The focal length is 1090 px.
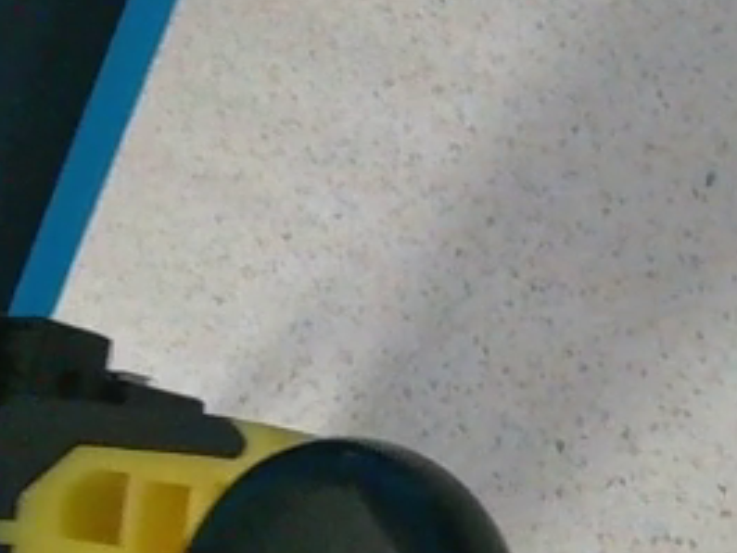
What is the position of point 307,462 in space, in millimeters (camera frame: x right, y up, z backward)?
(-7, -22, -129)

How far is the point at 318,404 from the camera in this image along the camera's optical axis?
1.571ft

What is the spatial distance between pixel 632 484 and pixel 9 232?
50.5 cm

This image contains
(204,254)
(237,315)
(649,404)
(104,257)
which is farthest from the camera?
(104,257)

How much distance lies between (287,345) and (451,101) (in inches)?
5.30

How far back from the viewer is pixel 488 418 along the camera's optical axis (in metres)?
0.408

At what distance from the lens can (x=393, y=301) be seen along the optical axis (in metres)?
0.460

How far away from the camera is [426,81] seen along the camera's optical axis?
47.9 cm

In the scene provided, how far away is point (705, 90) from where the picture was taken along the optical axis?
0.375m

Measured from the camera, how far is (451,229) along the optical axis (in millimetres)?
445

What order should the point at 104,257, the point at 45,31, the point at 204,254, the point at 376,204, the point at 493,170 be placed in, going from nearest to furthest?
the point at 493,170, the point at 376,204, the point at 204,254, the point at 104,257, the point at 45,31

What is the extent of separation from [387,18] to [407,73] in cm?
3.6

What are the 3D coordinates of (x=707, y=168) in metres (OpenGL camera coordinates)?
(0.115, 0.037, -0.366)

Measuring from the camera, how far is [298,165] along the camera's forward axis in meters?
0.531

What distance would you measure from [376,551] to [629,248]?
279 mm

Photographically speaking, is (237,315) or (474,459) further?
(237,315)

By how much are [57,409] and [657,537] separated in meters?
0.239

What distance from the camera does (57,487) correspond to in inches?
6.25

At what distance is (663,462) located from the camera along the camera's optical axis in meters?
0.351

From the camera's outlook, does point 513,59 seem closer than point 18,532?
No

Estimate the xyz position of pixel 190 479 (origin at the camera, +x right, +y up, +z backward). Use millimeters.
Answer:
(-25, -29, -156)

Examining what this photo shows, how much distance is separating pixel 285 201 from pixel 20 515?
380mm

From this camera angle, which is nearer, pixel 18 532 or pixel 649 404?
pixel 18 532
